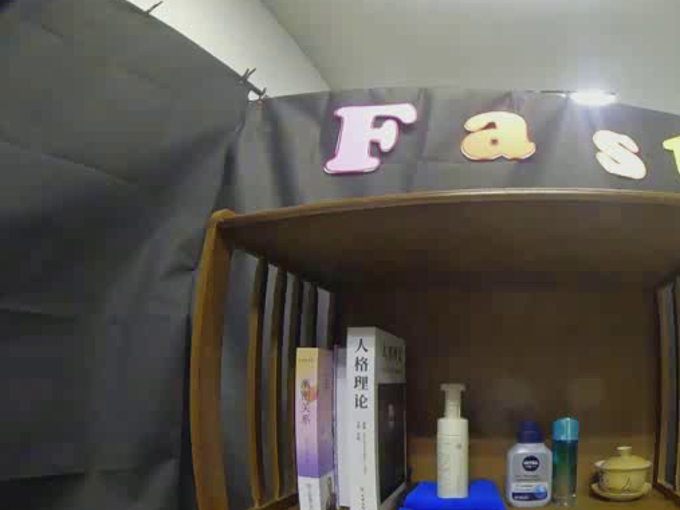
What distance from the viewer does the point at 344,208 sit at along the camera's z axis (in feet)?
1.413

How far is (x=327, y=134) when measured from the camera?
144.0 cm

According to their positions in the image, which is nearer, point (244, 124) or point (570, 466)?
point (570, 466)

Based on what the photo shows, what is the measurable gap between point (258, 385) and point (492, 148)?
1103 millimetres

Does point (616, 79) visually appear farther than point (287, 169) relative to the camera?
Yes

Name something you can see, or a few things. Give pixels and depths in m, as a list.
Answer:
- countertop stand books [357,427]: 0.468 m
- lidded cup [622,474]: 0.402 m
- blue cloth [452,502]: 0.430 m
- small bottle [529,467]: 0.449 m
- white pump bottle [452,443]: 0.501 m

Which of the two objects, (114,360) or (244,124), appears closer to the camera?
(114,360)

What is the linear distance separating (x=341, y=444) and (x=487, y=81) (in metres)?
2.569

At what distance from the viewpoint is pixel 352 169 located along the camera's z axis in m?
1.339

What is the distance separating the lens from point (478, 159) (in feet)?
4.174

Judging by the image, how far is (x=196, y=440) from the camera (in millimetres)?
386

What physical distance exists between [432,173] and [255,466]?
1.052m

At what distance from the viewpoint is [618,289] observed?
0.581 meters

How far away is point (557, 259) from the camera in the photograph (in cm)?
50.2

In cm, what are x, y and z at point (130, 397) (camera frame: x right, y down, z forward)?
(-49.9, 31.5, 87.4)

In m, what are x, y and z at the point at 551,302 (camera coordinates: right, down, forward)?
(0.328, 0.077, 0.626)

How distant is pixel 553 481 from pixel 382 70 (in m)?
2.732

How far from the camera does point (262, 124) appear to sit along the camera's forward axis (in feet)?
4.843
